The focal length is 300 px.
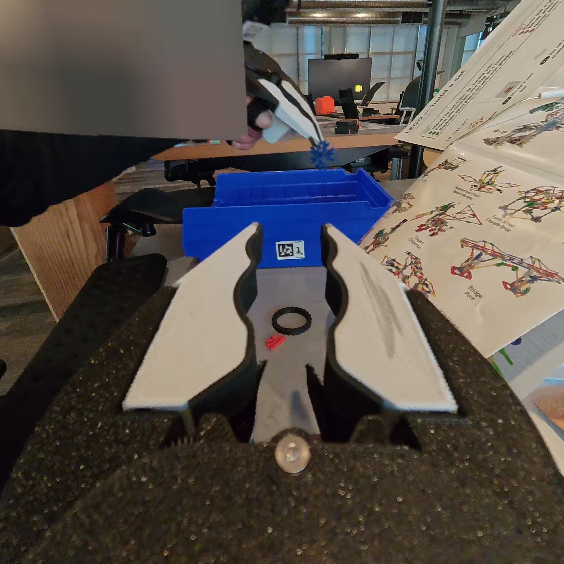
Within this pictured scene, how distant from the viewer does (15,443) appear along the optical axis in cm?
22.9

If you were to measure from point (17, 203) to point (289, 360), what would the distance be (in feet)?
1.26

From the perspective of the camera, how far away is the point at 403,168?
91.37 inches

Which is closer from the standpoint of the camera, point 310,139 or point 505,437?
point 505,437

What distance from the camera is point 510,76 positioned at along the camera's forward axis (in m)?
0.28

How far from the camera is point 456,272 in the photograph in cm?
17.1

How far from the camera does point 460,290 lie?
0.16 metres

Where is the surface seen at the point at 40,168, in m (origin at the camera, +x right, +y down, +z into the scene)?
(-0.289, -0.138, 0.369)

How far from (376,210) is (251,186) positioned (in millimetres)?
279

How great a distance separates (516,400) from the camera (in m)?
0.06

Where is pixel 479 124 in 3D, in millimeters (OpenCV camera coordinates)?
(196, -157, 279)

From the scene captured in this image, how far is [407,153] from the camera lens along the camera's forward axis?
2.48 meters

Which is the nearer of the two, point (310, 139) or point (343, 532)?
point (343, 532)

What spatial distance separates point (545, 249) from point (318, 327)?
226mm

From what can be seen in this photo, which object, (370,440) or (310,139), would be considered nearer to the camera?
(370,440)

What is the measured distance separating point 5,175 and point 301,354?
15.32 inches

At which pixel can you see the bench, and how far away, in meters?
(287, 283), 0.423 meters

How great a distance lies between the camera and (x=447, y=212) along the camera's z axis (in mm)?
205

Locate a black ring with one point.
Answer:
(291, 320)
